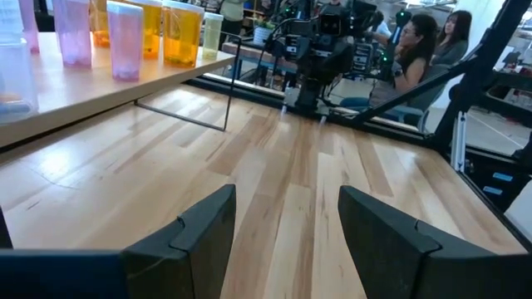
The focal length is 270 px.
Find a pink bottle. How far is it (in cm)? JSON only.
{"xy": [125, 13], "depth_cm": 21.6}
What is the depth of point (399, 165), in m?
0.575
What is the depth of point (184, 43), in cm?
31.8
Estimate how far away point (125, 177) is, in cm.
35.3
